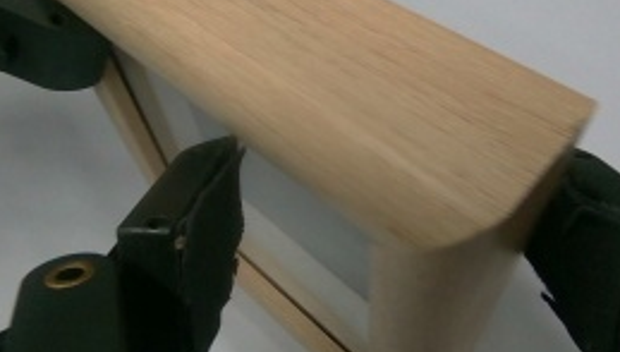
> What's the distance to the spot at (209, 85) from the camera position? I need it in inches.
Around 3.3 in.
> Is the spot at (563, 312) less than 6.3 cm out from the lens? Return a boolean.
False
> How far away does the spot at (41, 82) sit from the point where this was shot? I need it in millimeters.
Around 121 mm.
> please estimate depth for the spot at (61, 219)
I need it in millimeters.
Around 208 mm.
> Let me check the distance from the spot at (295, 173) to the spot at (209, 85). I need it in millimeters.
Around 23 mm.
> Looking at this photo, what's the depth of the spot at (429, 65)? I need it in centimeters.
Around 6.8 cm.
